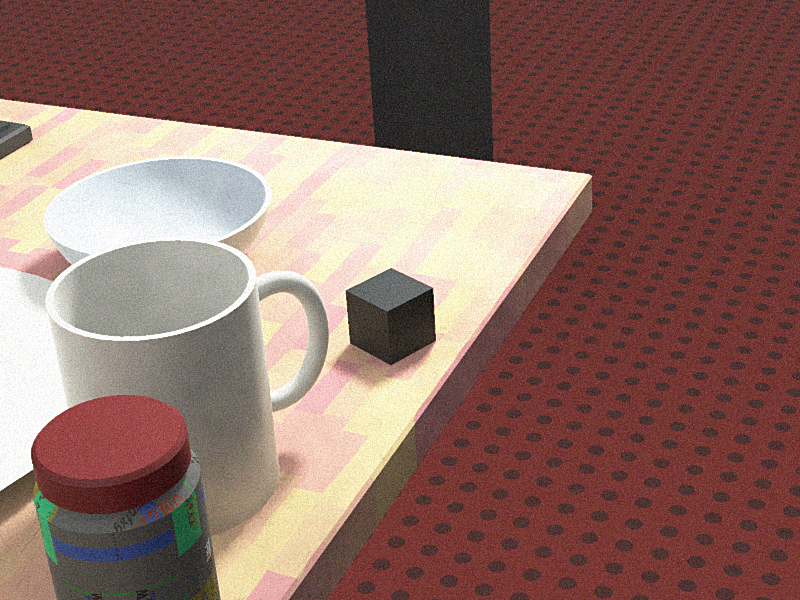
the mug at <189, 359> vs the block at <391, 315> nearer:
the mug
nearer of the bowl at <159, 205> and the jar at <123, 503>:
the jar
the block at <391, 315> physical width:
45 mm
